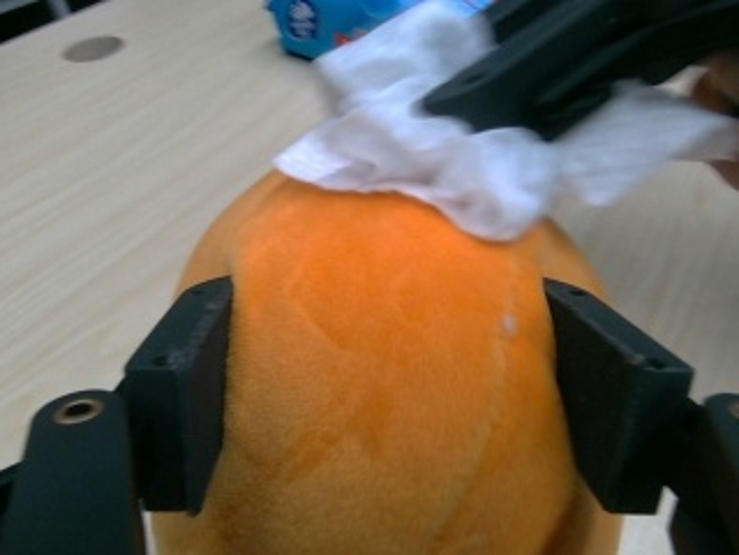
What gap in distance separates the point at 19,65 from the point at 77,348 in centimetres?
31.4

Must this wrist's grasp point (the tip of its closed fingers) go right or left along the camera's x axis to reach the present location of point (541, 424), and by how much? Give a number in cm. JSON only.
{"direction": "right", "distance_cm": 2.4}

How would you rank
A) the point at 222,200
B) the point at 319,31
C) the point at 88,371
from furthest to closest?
the point at 319,31
the point at 222,200
the point at 88,371

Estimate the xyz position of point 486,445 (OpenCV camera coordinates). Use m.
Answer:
(0.017, 0.024, 0.074)

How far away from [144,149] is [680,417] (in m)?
0.314

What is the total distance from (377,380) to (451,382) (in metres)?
0.011

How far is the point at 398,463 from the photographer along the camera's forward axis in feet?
0.237

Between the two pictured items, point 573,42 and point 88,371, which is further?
point 88,371

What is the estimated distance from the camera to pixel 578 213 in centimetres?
25.9

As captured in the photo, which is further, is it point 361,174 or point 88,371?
point 88,371

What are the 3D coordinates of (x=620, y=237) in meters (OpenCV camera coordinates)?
(0.120, -0.019, 0.248)

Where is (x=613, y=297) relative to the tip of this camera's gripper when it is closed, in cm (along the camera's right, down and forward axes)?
(10.3, 0.1, 11.0)

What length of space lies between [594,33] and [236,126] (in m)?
0.261

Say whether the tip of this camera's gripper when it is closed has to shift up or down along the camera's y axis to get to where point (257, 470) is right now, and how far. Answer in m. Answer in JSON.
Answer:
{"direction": "down", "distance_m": 0.022}

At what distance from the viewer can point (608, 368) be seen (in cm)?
7.4

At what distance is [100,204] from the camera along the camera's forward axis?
10.64 inches

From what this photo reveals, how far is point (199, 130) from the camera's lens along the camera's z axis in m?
0.316

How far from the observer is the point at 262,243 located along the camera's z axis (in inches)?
3.45

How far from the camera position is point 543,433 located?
0.079 meters

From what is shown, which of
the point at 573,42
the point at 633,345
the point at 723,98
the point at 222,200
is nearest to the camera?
the point at 633,345

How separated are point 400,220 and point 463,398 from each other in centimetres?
3.9

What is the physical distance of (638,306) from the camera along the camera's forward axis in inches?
8.67

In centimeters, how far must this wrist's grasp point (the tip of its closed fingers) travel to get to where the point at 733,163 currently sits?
13.0

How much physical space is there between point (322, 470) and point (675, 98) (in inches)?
4.15

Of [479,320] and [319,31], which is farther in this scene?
[319,31]

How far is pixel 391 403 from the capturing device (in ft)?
0.245

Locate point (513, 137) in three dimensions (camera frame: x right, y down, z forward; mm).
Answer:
(28, -28, 101)
